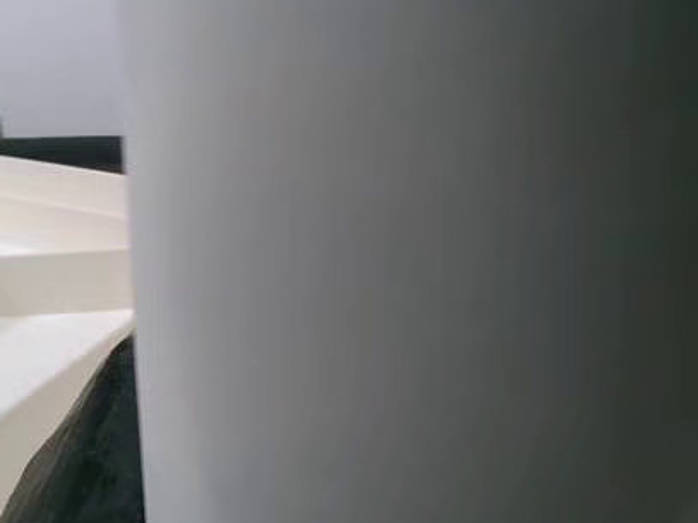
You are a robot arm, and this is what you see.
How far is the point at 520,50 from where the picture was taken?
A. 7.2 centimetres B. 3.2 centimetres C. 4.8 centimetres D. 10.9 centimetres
C.
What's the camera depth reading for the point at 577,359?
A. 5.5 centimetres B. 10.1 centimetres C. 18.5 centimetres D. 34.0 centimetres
A.
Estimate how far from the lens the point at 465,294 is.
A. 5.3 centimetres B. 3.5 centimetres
A.
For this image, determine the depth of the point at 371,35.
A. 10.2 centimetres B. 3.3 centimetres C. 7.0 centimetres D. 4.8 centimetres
D.
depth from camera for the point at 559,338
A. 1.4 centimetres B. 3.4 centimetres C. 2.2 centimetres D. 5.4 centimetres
D.
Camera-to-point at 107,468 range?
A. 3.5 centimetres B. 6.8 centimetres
B.
